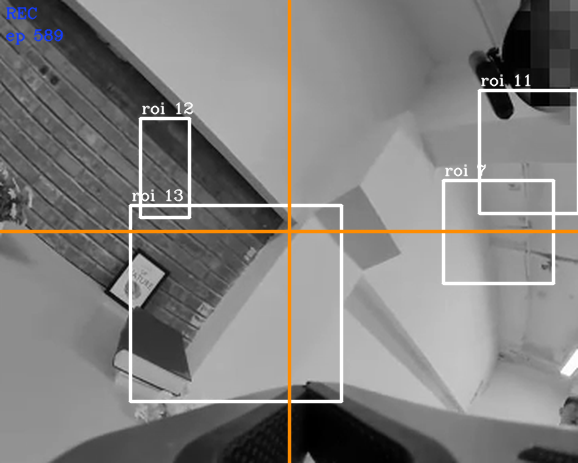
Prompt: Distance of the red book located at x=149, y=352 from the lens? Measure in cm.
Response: 46.3cm

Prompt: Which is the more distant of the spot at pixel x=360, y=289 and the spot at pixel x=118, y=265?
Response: The spot at pixel x=360, y=289

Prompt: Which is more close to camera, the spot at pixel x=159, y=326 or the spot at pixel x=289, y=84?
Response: The spot at pixel x=159, y=326

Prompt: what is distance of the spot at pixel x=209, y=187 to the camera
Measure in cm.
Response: 96.0cm

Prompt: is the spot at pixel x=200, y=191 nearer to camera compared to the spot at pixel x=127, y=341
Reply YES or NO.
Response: NO

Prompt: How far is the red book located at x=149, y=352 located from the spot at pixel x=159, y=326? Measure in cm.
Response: 18.7cm

